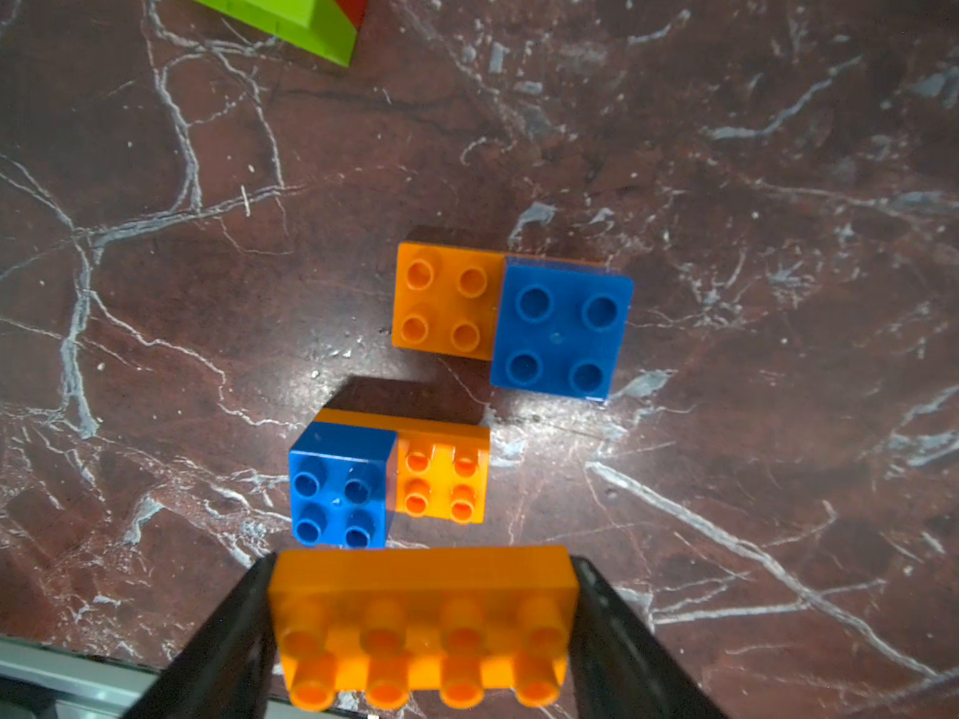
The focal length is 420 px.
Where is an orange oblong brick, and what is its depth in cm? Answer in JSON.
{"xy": [452, 621], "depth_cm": 8.2}
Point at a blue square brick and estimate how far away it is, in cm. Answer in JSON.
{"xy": [564, 304], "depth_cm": 10.8}
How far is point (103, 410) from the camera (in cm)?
17.5
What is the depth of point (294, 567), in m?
0.086
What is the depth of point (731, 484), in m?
0.145
